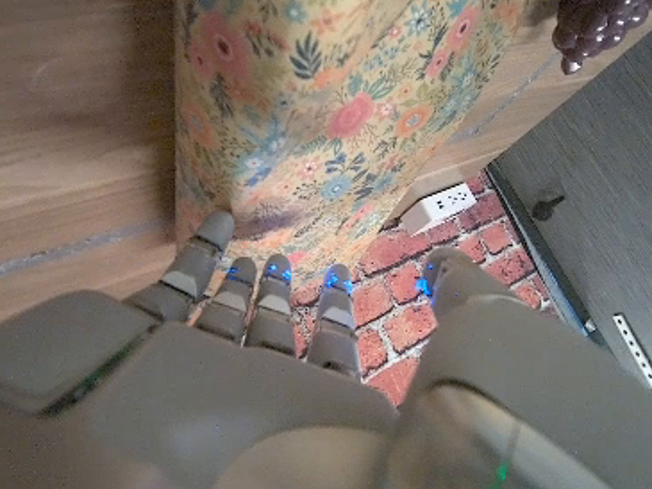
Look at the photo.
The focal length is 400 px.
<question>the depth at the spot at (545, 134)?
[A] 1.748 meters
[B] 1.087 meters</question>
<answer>[A] 1.748 meters</answer>
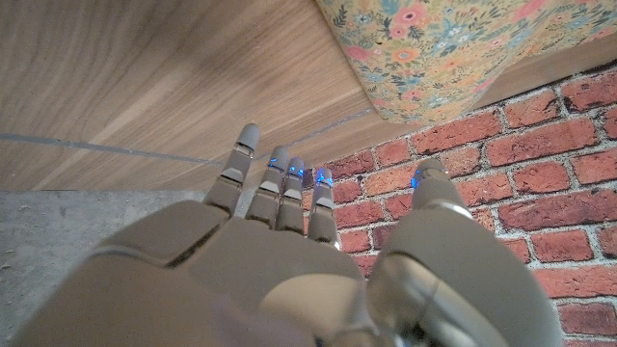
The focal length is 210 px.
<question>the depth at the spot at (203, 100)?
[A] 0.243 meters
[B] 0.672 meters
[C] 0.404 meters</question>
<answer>[A] 0.243 meters</answer>
